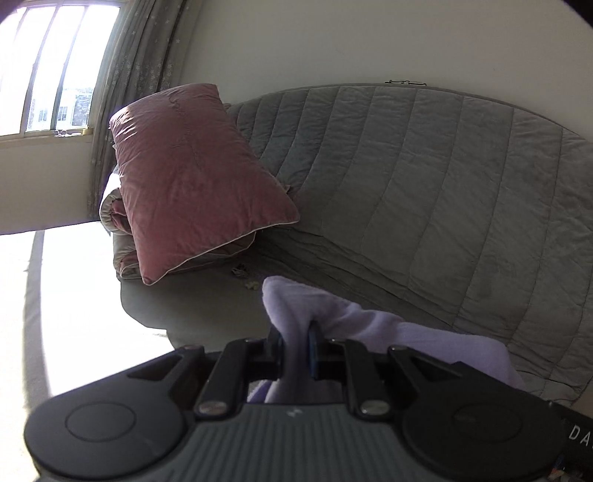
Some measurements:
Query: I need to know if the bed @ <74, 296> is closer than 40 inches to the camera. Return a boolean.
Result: True
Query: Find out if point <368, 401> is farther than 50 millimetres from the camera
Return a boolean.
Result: True
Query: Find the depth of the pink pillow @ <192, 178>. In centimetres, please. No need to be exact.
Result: I'd say 58 centimetres.
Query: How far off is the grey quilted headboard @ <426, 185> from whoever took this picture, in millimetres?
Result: About 609 millimetres.
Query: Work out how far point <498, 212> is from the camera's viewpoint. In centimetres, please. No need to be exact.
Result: Roughly 49 centimetres from the viewpoint.
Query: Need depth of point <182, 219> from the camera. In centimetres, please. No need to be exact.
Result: It's 58 centimetres away.
